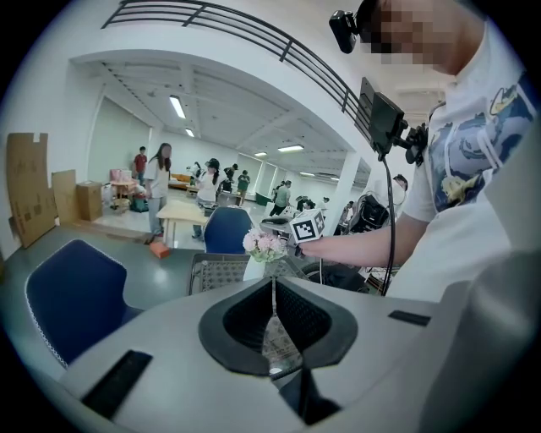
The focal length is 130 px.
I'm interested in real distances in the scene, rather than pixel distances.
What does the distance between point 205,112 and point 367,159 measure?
434.0cm

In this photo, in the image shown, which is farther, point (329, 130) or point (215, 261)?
point (329, 130)

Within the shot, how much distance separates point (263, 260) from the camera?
0.443 metres

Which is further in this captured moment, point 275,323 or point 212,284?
point 212,284

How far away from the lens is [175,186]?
4.947 meters

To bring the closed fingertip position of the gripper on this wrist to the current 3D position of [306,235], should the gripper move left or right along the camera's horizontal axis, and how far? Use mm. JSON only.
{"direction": "right", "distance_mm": 85}

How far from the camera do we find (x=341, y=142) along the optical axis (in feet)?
6.983

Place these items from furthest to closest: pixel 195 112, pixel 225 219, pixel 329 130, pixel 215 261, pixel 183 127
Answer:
pixel 183 127
pixel 195 112
pixel 329 130
pixel 225 219
pixel 215 261

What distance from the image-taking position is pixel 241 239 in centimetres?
109.0

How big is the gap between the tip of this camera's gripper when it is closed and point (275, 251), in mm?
318

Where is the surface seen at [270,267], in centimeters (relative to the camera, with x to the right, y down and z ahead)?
(-0.8, 32.1, 74.3)

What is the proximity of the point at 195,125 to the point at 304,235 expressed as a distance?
5549 millimetres

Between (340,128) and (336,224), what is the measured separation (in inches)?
76.54

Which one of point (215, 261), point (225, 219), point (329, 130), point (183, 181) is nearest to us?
point (215, 261)

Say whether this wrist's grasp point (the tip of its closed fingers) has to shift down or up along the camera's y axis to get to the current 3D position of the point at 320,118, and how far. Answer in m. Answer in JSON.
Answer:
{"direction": "up", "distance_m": 1.540}

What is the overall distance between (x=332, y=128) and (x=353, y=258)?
7.424 ft

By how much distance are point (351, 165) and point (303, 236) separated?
2799mm

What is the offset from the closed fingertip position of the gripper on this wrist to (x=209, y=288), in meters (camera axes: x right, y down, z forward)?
(-0.273, 0.258, 0.352)

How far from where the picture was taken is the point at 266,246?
1.352ft

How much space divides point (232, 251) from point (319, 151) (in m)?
3.986

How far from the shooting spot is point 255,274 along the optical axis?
465mm

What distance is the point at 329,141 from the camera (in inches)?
109.95

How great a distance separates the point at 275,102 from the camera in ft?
6.281

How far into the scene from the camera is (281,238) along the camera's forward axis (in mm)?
407

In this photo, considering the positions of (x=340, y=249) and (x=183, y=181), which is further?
(x=183, y=181)

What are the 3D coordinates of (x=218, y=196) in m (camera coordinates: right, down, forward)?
(-1.703, -0.580, 3.856)

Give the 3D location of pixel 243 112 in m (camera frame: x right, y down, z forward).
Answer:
(-0.682, -2.384, 2.483)
